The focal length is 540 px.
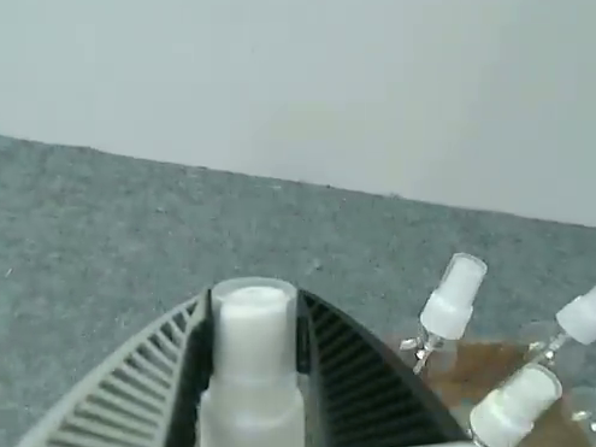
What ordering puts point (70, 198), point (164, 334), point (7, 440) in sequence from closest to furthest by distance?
1. point (164, 334)
2. point (7, 440)
3. point (70, 198)

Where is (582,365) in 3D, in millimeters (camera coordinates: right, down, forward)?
(210, 105, 408)

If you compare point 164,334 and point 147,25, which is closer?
point 164,334

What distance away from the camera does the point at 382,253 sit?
43.7cm

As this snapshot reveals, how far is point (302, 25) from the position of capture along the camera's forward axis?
1.346ft

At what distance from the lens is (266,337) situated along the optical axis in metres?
0.124

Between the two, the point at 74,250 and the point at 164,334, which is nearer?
the point at 164,334

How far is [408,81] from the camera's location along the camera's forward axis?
444mm

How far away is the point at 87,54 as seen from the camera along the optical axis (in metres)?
0.418

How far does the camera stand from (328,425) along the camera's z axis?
0.088 meters

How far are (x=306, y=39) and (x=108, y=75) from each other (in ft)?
0.520

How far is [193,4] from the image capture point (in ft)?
1.299

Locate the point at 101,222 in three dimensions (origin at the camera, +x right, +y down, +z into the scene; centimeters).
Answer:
(-14.3, -0.1, 39.3)

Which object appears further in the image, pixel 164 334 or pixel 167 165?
pixel 167 165

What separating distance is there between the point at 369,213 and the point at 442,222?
0.069 meters

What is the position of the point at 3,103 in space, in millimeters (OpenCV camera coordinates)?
(-241, -99, 441)

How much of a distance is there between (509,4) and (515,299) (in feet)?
0.743

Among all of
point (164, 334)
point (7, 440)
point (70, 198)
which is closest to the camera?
point (164, 334)

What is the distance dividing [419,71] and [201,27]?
6.90 inches

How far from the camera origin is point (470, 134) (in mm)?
481

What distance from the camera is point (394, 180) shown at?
506 mm

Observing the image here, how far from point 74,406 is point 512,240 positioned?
464 millimetres

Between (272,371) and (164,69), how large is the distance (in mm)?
352
